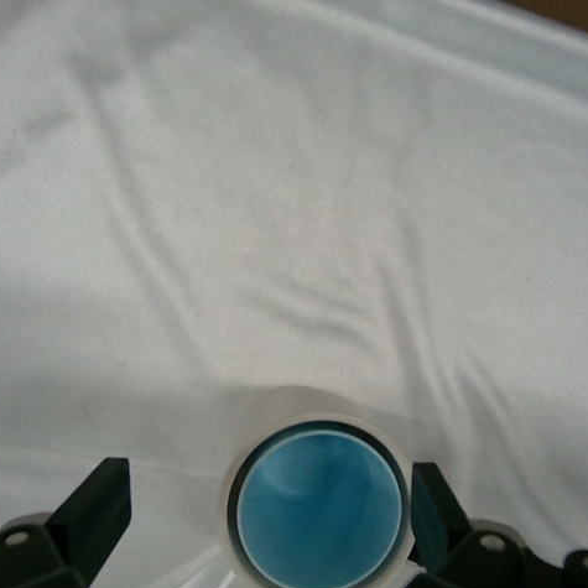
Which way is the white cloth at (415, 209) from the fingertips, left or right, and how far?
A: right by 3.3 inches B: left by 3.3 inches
A

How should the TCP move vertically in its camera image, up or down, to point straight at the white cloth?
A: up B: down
A

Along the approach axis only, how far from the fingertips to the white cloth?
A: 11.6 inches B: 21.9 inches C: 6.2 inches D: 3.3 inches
C

